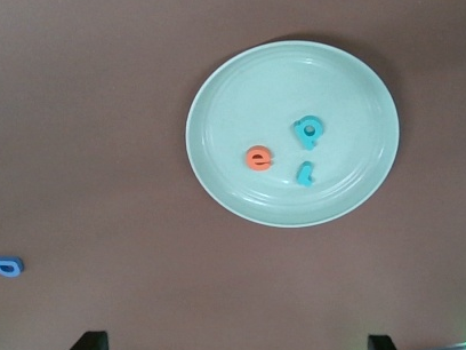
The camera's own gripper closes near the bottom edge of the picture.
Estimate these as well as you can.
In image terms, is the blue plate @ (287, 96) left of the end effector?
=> No.
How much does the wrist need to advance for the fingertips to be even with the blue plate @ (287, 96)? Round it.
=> About 0.26 meters.
